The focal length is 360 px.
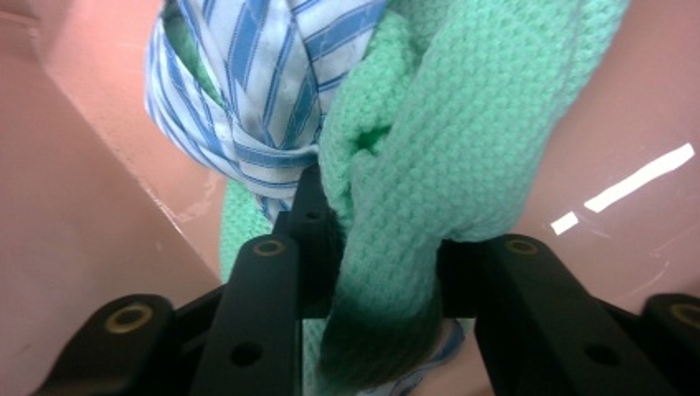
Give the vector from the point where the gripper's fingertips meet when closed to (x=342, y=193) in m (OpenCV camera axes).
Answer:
(-0.012, -0.003, -0.026)

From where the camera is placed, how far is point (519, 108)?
6.7cm

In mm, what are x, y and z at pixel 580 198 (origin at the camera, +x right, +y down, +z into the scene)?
(67, 0, 104)

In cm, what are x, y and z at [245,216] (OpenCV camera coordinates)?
(-3.4, 0.6, 11.6)

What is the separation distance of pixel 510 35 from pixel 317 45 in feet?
0.14

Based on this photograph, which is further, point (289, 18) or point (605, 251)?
point (605, 251)

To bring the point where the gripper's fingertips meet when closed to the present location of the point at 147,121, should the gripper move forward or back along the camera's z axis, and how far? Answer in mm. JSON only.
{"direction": "forward", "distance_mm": 27}

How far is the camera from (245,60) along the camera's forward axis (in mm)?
87

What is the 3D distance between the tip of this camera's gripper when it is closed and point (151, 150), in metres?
0.10

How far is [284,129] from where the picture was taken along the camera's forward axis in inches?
3.74

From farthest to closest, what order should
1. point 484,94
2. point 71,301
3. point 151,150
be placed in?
point 151,150, point 71,301, point 484,94

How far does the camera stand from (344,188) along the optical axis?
85 mm

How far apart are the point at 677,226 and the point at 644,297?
0.075 feet

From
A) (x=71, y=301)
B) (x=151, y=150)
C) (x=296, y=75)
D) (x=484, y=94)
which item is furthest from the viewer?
(x=151, y=150)

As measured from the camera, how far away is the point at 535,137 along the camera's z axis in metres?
0.07

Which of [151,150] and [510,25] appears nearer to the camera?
[510,25]

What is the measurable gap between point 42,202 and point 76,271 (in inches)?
1.06

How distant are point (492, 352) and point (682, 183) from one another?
0.07 meters

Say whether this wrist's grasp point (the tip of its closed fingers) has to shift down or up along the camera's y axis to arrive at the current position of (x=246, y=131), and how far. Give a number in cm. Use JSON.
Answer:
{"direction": "up", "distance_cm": 2.0}

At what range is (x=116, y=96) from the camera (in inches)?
5.52

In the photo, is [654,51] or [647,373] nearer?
[647,373]

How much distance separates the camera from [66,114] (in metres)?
0.14

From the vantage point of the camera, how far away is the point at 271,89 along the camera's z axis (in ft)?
0.29

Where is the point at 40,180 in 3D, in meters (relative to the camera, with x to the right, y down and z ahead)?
(-0.106, -0.006, 0.122)

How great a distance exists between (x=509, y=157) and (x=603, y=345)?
0.112 ft

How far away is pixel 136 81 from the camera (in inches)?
5.37

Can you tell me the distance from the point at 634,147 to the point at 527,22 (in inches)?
2.28
